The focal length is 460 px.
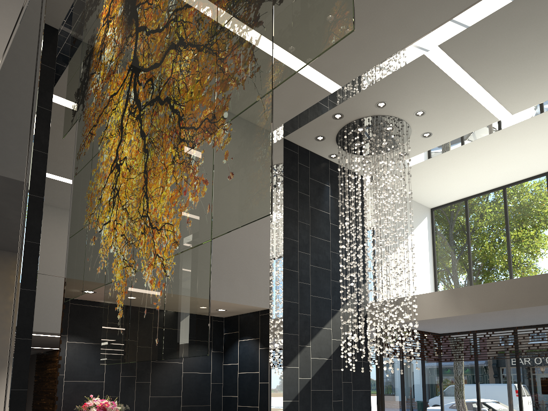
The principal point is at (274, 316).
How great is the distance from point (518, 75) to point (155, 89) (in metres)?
5.93

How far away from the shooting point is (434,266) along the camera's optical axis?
36.8 feet

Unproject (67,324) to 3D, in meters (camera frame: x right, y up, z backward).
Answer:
(-2.99, -0.12, -6.70)

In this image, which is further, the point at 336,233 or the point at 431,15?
the point at 336,233

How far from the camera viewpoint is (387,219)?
770 cm

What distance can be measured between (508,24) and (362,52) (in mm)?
1764

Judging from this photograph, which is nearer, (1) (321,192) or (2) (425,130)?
(2) (425,130)

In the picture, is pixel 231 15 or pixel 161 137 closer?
pixel 231 15

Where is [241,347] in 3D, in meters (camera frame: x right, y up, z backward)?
(-0.56, -0.54, -8.04)

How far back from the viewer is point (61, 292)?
17.9 ft

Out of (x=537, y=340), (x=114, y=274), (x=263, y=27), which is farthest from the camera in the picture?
(x=537, y=340)

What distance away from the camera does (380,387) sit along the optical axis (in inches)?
365

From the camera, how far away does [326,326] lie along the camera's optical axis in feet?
27.7

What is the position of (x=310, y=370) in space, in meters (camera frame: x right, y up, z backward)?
(0.63, -0.94, -8.03)

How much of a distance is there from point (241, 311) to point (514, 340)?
5.89 m

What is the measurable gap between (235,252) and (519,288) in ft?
15.1

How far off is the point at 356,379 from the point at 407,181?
14.7ft

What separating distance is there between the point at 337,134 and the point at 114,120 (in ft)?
17.9

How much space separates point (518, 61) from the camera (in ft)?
20.7

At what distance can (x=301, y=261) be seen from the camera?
8.20 m

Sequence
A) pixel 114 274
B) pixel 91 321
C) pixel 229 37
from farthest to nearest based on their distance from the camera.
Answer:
pixel 91 321 > pixel 114 274 > pixel 229 37

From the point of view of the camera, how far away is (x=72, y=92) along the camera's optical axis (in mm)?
4440

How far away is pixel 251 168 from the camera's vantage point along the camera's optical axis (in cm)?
206
